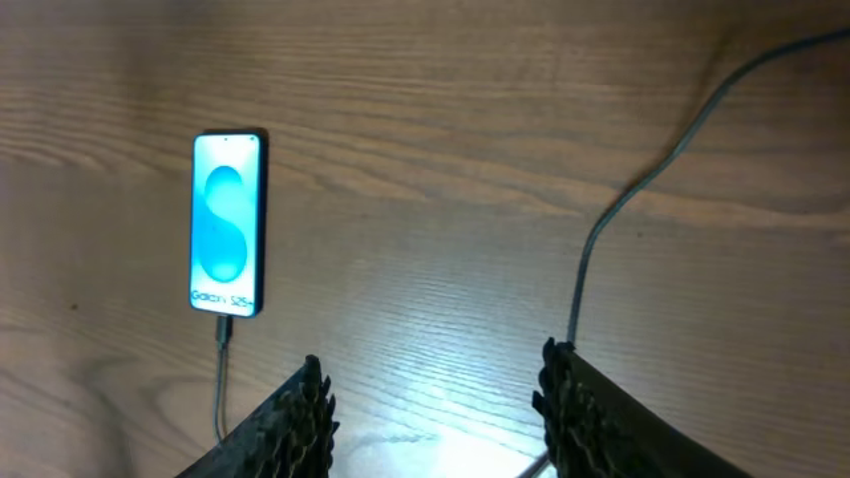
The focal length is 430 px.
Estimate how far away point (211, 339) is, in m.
0.39
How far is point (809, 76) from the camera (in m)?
0.25
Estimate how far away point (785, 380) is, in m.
0.26
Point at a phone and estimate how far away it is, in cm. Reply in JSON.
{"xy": [231, 152], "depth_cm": 37.2}
